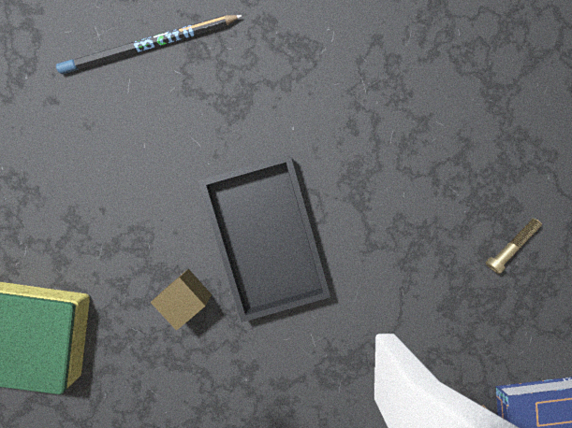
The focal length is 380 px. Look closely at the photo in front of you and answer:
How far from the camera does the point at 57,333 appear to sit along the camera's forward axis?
25.7 centimetres

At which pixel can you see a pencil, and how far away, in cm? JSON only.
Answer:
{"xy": [145, 44], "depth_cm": 26.0}

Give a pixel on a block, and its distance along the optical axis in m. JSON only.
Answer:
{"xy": [182, 299], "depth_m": 0.256}

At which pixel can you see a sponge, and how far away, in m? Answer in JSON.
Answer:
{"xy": [36, 335], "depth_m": 0.257}

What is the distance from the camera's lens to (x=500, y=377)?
29.3cm

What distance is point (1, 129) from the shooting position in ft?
0.885

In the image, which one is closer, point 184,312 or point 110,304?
point 184,312

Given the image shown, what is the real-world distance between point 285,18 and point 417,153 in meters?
0.136

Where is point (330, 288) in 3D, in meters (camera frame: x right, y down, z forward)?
(0.033, 0.056, 0.285)

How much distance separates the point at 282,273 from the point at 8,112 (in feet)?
0.749

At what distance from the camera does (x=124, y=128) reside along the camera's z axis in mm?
271

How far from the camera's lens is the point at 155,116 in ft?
0.889

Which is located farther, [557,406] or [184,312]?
[557,406]

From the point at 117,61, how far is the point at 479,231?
0.959 feet

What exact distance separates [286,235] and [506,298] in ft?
0.573

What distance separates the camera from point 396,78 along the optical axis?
27.2 cm

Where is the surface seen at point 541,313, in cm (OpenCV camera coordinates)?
(19.5, 7.6, 29.0)

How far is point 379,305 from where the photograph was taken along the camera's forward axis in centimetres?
28.7

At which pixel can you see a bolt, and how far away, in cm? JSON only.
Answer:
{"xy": [513, 247], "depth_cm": 27.5}

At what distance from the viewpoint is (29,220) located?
0.276 meters

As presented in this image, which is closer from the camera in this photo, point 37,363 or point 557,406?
point 37,363

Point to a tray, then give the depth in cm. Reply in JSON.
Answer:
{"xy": [265, 238], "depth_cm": 27.7}
